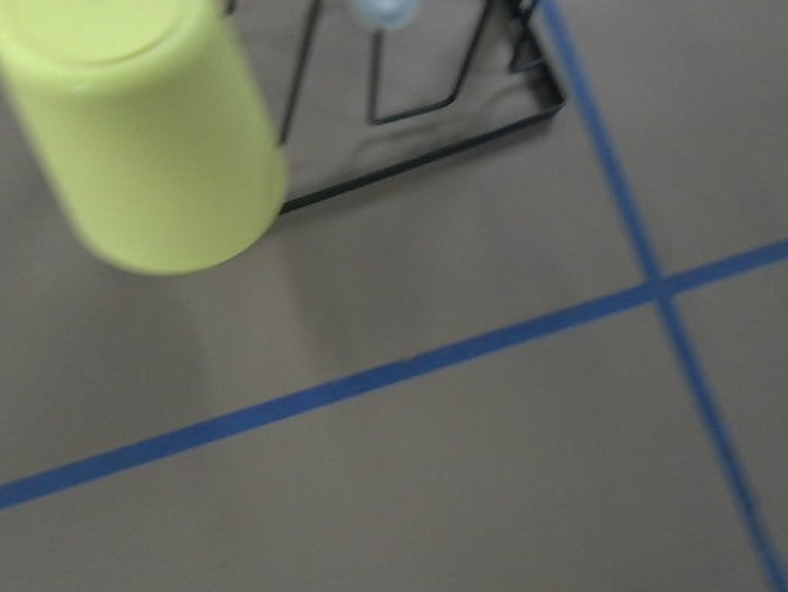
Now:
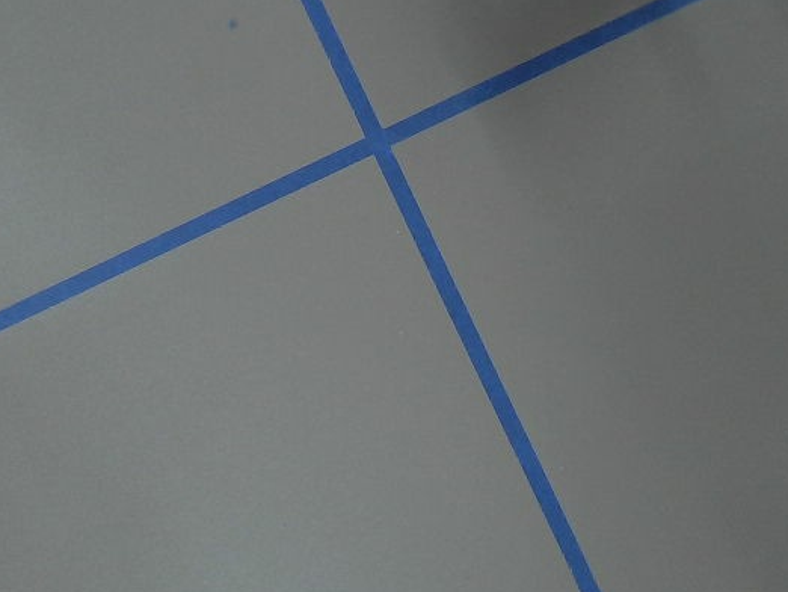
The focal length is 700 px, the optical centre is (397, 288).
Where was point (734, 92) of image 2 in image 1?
[282, 546]
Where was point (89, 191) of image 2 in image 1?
out of view
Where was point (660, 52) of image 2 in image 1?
[200, 484]
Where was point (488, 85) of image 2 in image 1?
out of view
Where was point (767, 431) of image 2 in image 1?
out of view
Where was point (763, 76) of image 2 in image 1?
[319, 529]
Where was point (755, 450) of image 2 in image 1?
out of view
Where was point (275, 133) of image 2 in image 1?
out of view
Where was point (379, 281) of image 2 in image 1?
out of view
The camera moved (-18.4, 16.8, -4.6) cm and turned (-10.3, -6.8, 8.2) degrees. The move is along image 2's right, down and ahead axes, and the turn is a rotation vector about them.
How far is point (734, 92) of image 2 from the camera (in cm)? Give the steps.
Same point in image 1: (282, 546)
Lens distortion: small
Without the rotation = (282, 546) rotated by (10.3, 6.8, -8.2) degrees = (396, 416)
Shift in x = 396 - 734 = -338 px
Pixels from centre = 396 - 397 = -1 px
Depth = (focal length * move right - pixels from centre * move ahead) / shift = (700 * (-18.4) - (-1) * (-4.6)) / (-338) = (-12880 - 4.6) / (-338) = -12884.6 / (-338) = 38.1 cm
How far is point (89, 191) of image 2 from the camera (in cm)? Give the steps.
Same point in image 1: out of view, so can't triangulate
Depth: about 38.6 cm
